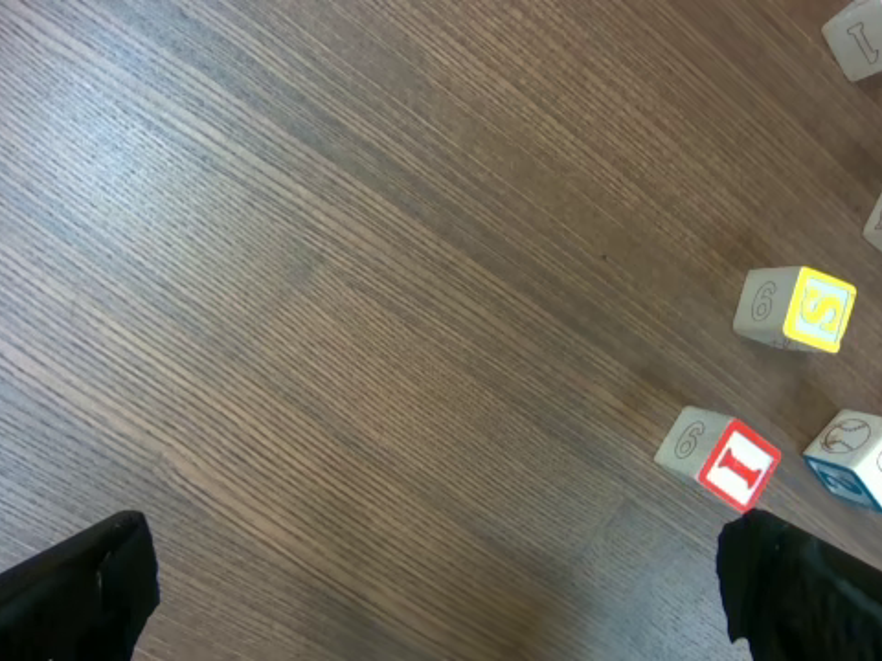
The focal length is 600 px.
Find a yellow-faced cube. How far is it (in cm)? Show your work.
Position in the image: (796, 305)
Endpoints: (781, 347), (807, 268)
Apparent size = sqrt((807 - 781)**2 + (347 - 268)**2) = 83 px
Real size ~ 3.3 cm
Depth = focal length * real size / apparent size = 600 * 3.3 / 83 = 23.9 cm
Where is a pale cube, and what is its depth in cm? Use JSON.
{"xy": [870, 465], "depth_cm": 25.3}
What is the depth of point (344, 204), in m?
0.229
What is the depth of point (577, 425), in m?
0.254
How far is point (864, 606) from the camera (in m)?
0.066
